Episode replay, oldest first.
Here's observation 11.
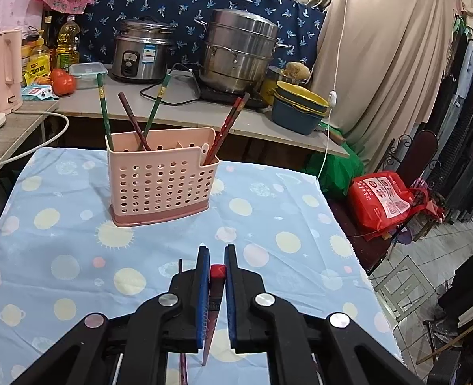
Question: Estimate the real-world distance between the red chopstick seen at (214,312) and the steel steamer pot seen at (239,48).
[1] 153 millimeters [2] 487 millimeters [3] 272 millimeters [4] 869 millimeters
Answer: [4] 869 millimeters

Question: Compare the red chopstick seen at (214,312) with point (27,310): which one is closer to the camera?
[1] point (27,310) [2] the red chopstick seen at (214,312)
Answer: [2] the red chopstick seen at (214,312)

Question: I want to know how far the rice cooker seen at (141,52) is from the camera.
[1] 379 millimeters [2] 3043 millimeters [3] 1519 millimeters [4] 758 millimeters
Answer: [4] 758 millimeters

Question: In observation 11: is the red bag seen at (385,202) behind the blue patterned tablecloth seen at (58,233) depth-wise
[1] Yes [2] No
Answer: [1] Yes

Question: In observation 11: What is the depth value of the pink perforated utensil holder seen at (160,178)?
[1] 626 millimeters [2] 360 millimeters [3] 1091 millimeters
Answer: [2] 360 millimeters

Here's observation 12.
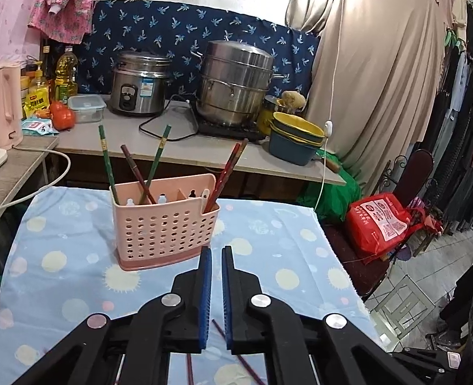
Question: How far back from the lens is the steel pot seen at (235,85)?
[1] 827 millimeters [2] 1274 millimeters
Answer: [1] 827 millimeters

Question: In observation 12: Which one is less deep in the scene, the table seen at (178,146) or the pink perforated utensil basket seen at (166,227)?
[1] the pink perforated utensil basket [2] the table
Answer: [1] the pink perforated utensil basket

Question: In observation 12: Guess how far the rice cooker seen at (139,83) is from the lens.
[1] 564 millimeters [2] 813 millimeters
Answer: [2] 813 millimeters

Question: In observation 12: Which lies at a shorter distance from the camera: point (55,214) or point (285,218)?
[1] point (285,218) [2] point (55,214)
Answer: [2] point (55,214)

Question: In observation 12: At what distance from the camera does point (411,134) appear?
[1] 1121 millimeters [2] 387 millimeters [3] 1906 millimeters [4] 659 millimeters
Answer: [1] 1121 millimeters

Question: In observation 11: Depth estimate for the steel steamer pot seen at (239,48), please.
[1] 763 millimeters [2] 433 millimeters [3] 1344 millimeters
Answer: [1] 763 millimeters

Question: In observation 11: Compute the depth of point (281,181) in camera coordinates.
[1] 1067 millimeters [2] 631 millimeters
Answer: [2] 631 millimeters

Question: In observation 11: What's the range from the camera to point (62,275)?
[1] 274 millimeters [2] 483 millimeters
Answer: [1] 274 millimeters

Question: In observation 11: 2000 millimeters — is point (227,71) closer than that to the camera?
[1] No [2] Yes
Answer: [2] Yes

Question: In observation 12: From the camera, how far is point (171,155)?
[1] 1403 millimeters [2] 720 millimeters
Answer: [2] 720 millimeters

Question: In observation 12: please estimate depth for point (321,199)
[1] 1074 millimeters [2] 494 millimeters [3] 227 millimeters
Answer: [1] 1074 millimeters

